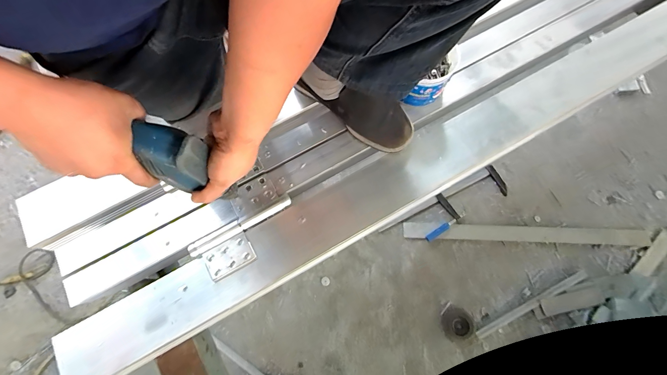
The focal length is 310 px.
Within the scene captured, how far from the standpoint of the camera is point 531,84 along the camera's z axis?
0.653m

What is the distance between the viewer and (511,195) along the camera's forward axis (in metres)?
1.127

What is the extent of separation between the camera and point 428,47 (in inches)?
15.24

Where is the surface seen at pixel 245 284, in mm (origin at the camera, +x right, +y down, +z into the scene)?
(-147, 160, 522)

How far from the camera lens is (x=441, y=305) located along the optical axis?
1.025 metres

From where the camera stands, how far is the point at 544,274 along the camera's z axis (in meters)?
1.061

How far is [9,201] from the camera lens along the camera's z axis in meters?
1.175

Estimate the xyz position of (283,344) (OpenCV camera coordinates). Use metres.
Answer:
(-0.158, 0.495, 0.994)

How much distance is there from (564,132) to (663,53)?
488mm

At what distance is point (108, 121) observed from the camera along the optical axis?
0.293 metres

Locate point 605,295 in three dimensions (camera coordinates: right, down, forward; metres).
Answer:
(0.898, 0.355, 1.040)

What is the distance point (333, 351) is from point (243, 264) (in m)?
0.625

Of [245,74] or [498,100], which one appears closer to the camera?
[245,74]

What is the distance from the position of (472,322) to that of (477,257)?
0.210 meters

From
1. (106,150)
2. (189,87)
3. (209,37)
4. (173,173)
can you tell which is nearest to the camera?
(106,150)

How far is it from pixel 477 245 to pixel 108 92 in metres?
1.097

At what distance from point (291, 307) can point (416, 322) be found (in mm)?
407

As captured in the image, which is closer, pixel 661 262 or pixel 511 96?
pixel 511 96

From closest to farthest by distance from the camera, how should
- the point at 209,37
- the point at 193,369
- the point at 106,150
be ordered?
the point at 106,150
the point at 209,37
the point at 193,369

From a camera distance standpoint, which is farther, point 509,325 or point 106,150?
point 509,325

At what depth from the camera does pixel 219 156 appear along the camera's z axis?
14.71 inches

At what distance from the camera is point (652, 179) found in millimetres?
1156

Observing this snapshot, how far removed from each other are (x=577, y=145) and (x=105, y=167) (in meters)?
1.440
